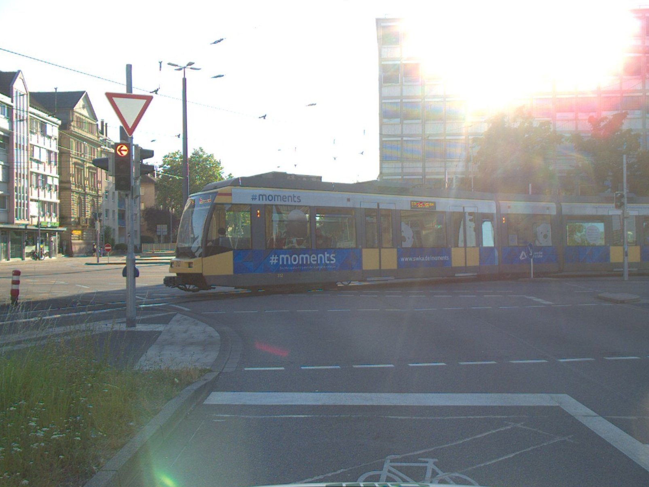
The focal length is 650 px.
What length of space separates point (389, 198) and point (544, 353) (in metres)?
13.2

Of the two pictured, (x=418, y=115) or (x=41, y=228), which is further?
(x=41, y=228)

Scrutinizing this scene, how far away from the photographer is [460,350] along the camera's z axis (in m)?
9.44

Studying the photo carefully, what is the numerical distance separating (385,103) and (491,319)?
144 ft

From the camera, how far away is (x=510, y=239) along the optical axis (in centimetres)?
2558

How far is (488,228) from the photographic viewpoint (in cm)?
2515

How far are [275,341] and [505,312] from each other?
6.26 m

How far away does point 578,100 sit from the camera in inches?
2108

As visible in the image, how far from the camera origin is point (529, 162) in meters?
46.3

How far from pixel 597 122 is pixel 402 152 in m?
15.4

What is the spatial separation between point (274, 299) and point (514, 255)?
1196 cm

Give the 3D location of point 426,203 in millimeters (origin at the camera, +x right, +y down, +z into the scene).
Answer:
(3589, -1360, 23053)

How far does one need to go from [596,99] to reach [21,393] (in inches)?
2194

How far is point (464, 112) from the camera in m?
54.5

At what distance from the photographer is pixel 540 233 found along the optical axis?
86.2 ft

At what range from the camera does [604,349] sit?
945 centimetres

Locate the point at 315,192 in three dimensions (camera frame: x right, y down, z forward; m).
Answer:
(-0.27, -1.50, 20.14)

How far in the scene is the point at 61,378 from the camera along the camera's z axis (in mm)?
5187

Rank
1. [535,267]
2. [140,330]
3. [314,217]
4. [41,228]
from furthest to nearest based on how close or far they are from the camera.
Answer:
1. [41,228]
2. [535,267]
3. [314,217]
4. [140,330]

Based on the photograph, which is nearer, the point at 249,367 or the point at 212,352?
the point at 249,367

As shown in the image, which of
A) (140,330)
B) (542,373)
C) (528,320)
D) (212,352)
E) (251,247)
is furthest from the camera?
(251,247)

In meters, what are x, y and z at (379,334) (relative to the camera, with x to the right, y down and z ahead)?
(0.93, 1.47, 11.15)

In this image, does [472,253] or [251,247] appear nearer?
[251,247]
